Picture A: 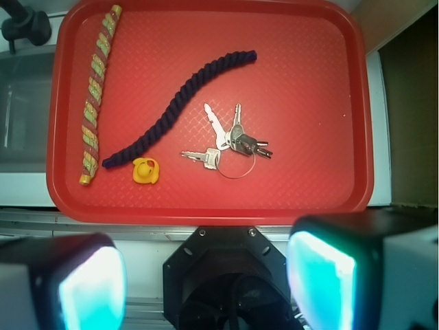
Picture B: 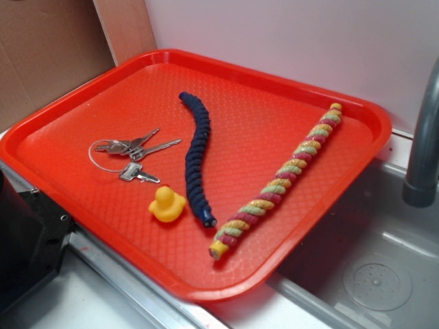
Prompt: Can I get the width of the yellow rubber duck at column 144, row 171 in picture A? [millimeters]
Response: 31 mm wide.

